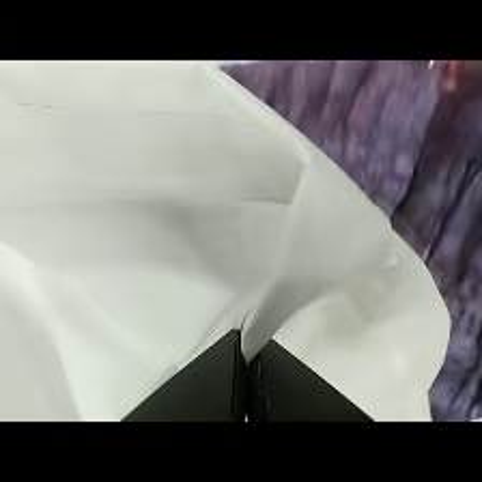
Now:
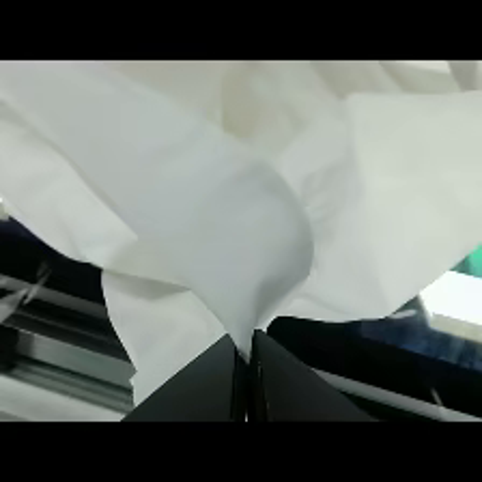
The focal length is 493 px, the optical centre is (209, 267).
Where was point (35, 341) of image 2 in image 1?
out of view
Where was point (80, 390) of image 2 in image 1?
out of view
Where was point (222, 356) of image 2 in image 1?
on the gripper
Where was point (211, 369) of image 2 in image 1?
on the gripper
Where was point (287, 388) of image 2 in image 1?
on the gripper
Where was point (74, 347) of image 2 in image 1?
out of view
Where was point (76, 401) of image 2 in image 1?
out of view
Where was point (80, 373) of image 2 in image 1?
out of view
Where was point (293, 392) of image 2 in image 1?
on the gripper
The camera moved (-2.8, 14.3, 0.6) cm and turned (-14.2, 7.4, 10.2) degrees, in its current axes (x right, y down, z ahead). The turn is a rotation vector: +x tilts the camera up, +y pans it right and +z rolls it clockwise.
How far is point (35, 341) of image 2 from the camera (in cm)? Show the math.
Same point in image 1: out of view, so can't triangulate
Estimated depth ≈ 40.6 cm
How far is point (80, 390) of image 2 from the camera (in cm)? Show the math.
Same point in image 1: out of view, so can't triangulate
Estimated depth ≈ 41.1 cm
